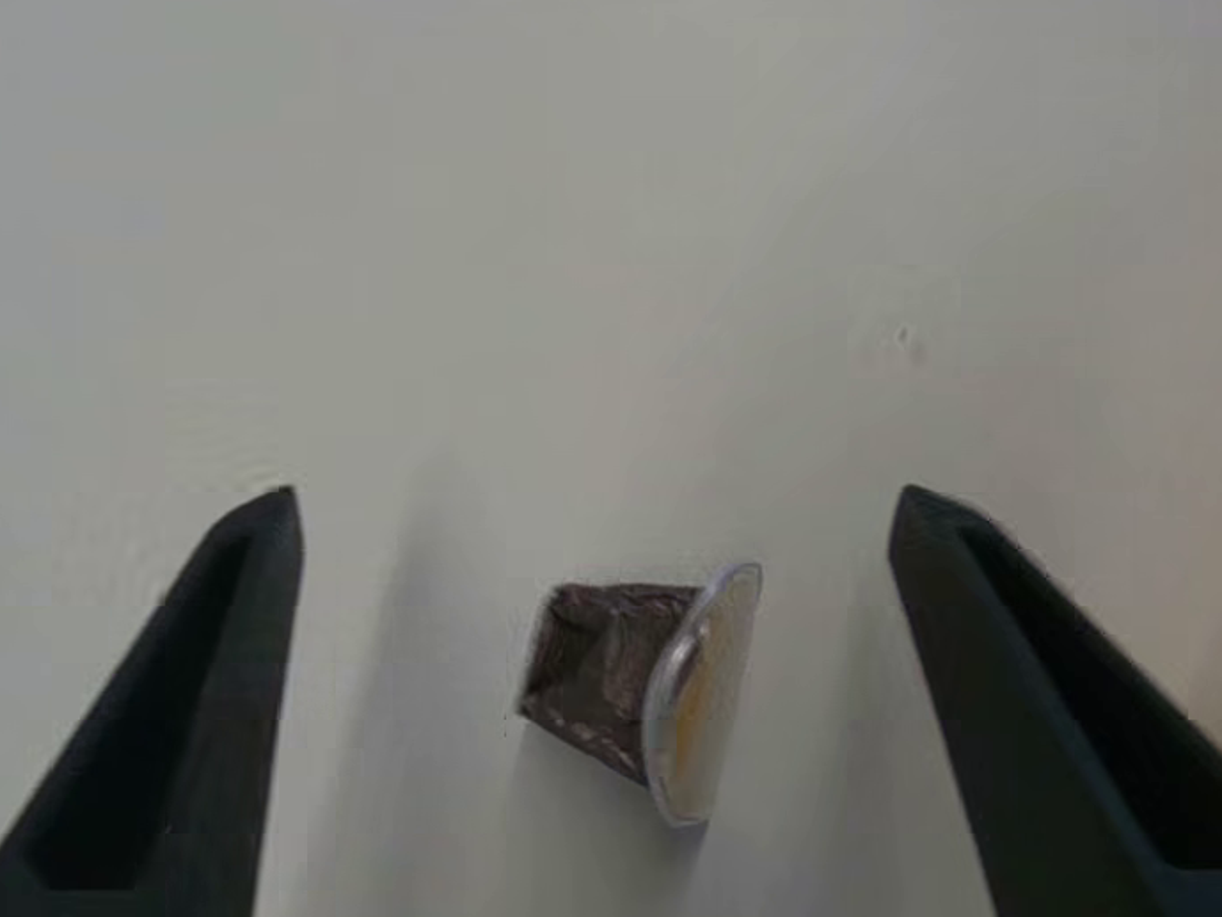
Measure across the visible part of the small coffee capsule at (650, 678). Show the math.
True size ~ 3.0 cm
Endpoints: (529, 651), (735, 698)
Size in pixels = sqrt((735 - 529)**2 + (698 - 651)**2) = 211 px
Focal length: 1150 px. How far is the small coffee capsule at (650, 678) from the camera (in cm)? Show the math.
Depth = focal length * true size / size in pixels = 1150 * 3.0 / 211 = 16.4 cm
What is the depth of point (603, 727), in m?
0.153
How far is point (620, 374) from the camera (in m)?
0.178
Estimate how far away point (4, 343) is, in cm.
19.7
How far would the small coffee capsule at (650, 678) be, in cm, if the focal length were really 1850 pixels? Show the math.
Depth = focal length * true size / size in pixels = 1850 * 3.0 / 211 = 26.3 cm
